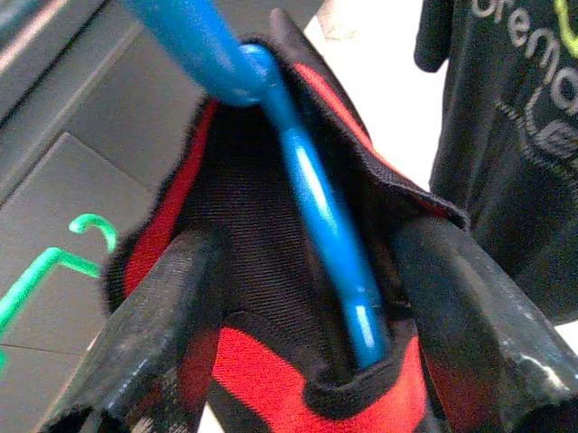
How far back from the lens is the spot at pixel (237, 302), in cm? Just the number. 11.2
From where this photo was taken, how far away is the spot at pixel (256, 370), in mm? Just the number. 105
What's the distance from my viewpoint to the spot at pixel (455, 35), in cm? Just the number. 43.0
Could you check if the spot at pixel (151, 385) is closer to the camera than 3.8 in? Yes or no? yes
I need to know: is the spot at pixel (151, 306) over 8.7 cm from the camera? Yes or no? no
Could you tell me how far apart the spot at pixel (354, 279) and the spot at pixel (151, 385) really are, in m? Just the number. 0.059
